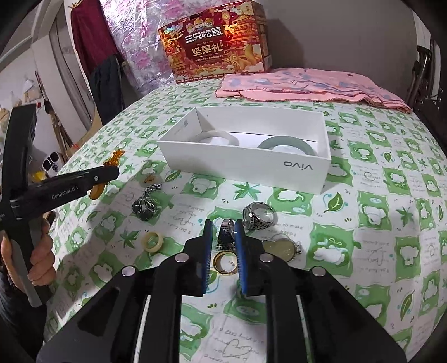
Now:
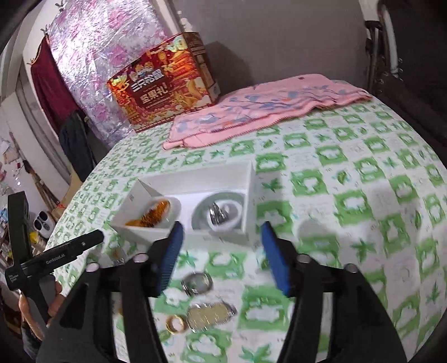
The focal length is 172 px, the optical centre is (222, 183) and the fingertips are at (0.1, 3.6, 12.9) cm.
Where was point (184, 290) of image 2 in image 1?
[244, 219]
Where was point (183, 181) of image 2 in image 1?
[245, 119]
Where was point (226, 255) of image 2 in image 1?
[292, 192]
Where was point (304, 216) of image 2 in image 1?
[361, 175]
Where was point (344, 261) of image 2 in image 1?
[392, 220]
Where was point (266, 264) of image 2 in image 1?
[333, 206]
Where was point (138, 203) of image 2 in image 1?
[191, 131]
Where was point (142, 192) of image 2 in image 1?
[196, 123]
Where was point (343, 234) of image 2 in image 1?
[391, 199]
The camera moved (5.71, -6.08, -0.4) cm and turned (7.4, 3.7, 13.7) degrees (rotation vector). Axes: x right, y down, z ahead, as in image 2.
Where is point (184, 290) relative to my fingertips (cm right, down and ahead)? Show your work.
In image 1: (244, 219)
Lens distortion: too large to triangulate
Depth by eye ≈ 14.9 cm
Right of the camera ≈ -3.9 cm
Down from the camera ≈ 11.0 cm
Offset = (right, down, depth) − fingertips = (-3.9, 11.0, 14.9) − (0.1, 3.6, 12.9) = (-4.0, 7.4, 2.0) cm
Between the fingers? no
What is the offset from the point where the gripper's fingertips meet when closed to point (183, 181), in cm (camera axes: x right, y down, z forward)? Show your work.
In image 1: (245, 119)
Lens distortion: too large to triangulate
Depth by eye ≈ 23.7 cm
Right of the camera = (x − centre x) × depth ÷ focal length = (183 − 222) × 23.7 ÷ 172 = -5.4 cm
Down from the camera = (y − centre y) × depth ÷ focal length = (181 − 183) × 23.7 ÷ 172 = -0.3 cm
Offset = (right, down, depth) − fingertips = (-5.4, -0.3, 23.7) − (0.1, 3.6, 12.9) = (-5.5, -3.9, 10.8) cm
Between the fingers? no
